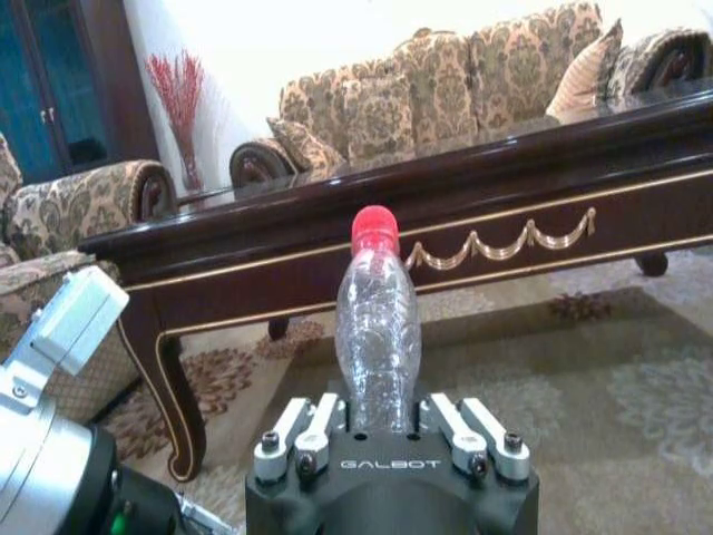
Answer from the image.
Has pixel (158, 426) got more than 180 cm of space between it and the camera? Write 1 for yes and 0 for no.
0

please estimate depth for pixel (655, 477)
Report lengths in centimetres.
around 67.2 cm

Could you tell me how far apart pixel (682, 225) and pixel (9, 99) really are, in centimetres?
around 379.3 cm

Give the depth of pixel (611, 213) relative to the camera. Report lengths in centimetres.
around 67.6 cm

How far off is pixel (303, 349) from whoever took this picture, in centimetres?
around 143.3 cm

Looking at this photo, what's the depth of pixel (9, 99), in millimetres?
around 2605 mm

